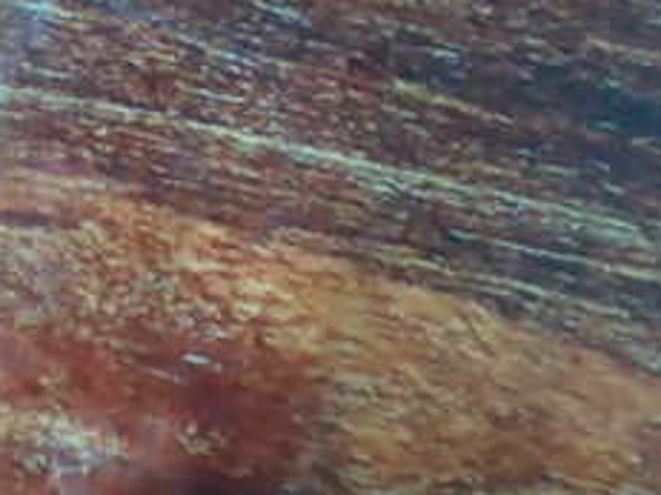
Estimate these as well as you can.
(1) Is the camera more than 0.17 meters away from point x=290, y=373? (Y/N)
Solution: Y
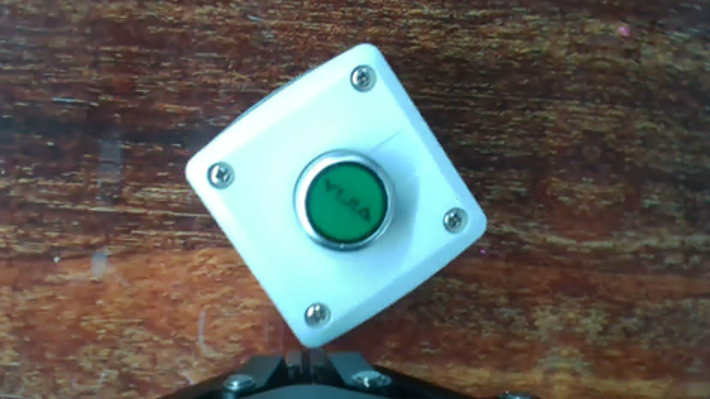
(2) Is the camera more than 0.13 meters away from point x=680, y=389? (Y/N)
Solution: Y
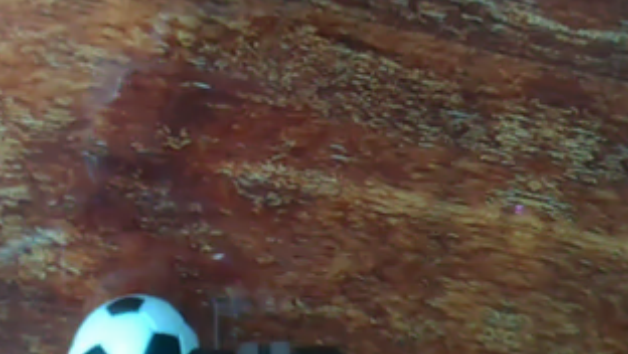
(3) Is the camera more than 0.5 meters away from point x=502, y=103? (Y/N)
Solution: N
